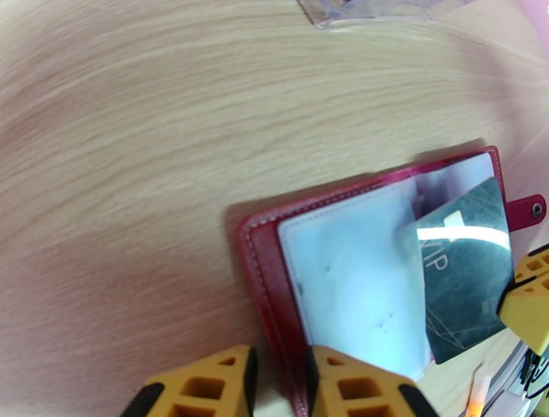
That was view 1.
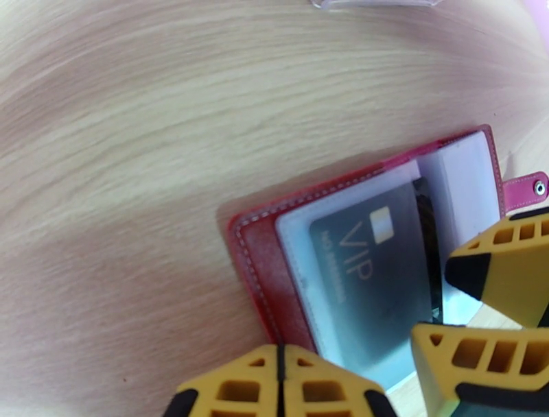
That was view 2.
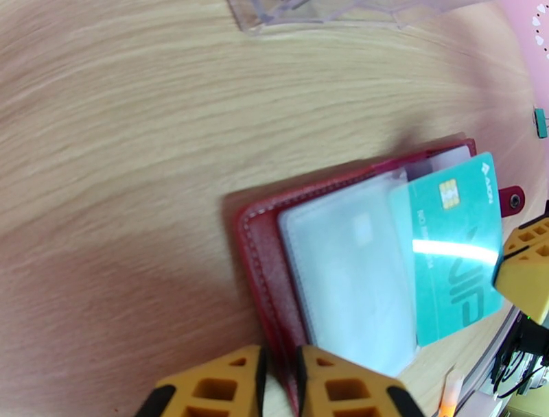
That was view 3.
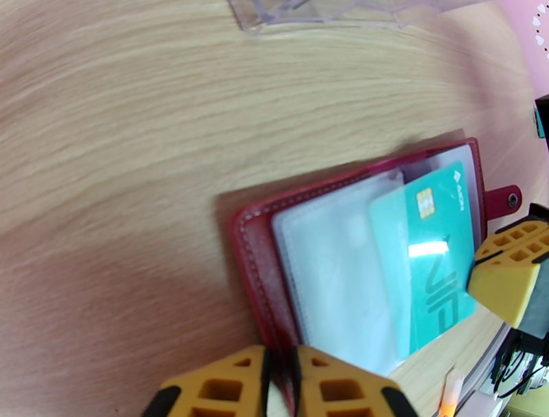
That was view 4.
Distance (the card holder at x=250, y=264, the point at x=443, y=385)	20.9 centimeters
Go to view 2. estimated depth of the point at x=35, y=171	6.3 centimeters
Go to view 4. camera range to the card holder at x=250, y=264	8.4 centimeters
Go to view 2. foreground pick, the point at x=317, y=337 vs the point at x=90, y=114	the point at x=90, y=114
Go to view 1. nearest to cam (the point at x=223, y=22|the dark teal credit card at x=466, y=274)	the point at x=223, y=22
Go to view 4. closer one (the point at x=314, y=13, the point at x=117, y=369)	the point at x=117, y=369
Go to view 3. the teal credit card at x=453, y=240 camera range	10.6 centimeters
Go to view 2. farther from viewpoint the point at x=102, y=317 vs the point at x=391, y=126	the point at x=391, y=126
